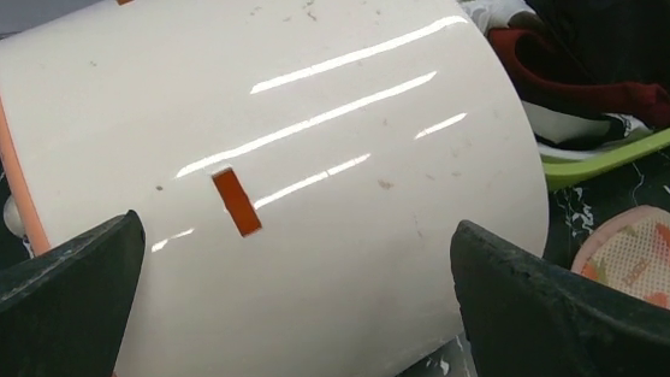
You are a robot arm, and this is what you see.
Relative to the jaws, the side-to-side position of the white cylinder bag at 270,101 is 9 millimetres to the left.
Projected onto the approach axis, the distance from the fingertips to the white cylinder bag at 270,101 comes to 48 millimetres.
